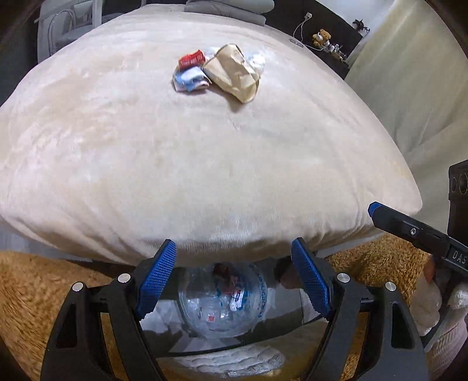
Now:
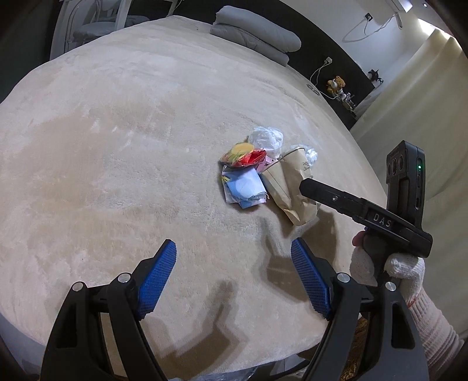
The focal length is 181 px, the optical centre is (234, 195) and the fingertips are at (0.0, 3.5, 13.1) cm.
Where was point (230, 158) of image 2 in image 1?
[177, 64]
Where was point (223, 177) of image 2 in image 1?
[174, 77]
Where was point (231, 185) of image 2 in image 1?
[178, 78]
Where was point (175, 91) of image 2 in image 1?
[143, 45]
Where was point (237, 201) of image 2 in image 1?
[185, 88]
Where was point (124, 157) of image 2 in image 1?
[104, 83]
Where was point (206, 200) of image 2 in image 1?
[161, 92]
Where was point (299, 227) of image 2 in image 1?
[249, 106]
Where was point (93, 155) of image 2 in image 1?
[83, 87]
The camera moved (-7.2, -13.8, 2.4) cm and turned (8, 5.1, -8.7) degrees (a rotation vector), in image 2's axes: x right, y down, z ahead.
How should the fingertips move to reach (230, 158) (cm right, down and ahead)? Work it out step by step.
In image 1: (177, 64)
Lens distortion: too large to triangulate
Depth ≈ 21.2 cm
Right of the camera = (x - centre x) × depth / focal length = (230 - 234) × 21.2 / 181 = -0.5 cm
Down from the camera = (y - centre y) × depth / focal length = (158 - 195) × 21.2 / 181 = -4.3 cm
Offset = (right, down, depth) - fingertips = (-0.5, -4.3, 21.2) - (0.0, 3.5, 13.1) = (-0.5, -7.8, 8.1) cm
Between the fingers? no
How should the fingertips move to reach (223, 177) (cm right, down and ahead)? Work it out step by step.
In image 1: (174, 77)
Lens distortion: too large to triangulate
Depth ≈ 21.0 cm
Right of the camera = (x - centre x) × depth / focal length = (223 - 234) × 21.0 / 181 = -1.3 cm
Down from the camera = (y - centre y) × depth / focal length = (177 - 195) × 21.0 / 181 = -2.1 cm
Offset = (right, down, depth) - fingertips = (-1.3, -2.1, 21.0) - (0.0, 3.5, 13.1) = (-1.3, -5.6, 7.9) cm
Between the fingers? no
